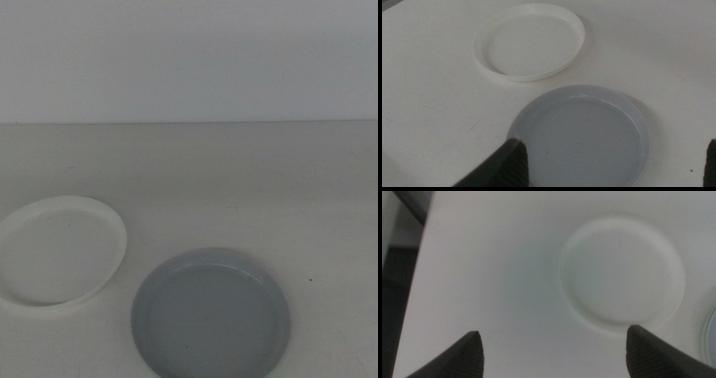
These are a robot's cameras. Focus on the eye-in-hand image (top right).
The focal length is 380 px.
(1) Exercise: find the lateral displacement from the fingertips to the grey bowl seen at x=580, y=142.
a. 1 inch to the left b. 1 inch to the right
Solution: a
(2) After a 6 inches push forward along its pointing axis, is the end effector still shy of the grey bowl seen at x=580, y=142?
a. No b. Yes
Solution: b
